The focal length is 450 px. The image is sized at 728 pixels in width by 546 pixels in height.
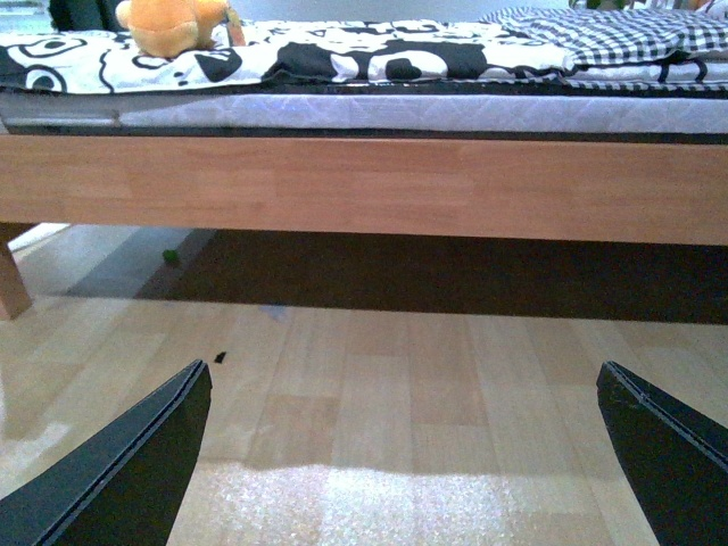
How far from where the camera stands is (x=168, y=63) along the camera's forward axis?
774 millimetres

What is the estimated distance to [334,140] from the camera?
0.745m

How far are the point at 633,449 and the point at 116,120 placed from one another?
0.897 m

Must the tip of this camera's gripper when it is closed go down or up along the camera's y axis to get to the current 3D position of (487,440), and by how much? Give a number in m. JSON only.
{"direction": "down", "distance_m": 0.243}

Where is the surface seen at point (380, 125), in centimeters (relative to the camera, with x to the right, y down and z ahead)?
(2.7, -25.5, 75.5)

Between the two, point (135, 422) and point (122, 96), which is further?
point (122, 96)

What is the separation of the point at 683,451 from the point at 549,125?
2.490ft

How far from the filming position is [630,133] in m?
0.734

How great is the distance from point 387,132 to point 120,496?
2.468 feet

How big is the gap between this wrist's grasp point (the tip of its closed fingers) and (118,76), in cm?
87.6

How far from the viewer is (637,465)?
8.8 centimetres

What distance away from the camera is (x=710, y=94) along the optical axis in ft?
2.413

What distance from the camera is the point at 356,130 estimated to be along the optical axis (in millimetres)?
767

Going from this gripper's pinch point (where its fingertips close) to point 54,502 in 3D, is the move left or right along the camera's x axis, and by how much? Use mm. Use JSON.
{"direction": "left", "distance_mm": 50}

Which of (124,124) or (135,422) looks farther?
(124,124)

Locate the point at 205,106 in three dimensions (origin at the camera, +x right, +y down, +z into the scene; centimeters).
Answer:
(-26.8, -29.0, 76.0)

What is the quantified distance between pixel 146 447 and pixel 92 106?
0.893 meters

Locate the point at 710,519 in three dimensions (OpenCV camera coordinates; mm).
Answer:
(56, 39, 73)

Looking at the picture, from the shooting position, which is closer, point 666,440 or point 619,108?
point 666,440

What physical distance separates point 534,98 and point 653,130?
0.668 feet

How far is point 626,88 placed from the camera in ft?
2.424

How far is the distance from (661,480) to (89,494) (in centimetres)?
9.6

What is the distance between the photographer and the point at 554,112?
727 mm

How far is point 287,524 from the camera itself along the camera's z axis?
1.983 ft

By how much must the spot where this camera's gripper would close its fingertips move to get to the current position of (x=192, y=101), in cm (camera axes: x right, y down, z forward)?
(-29.9, -32.2, 66.3)
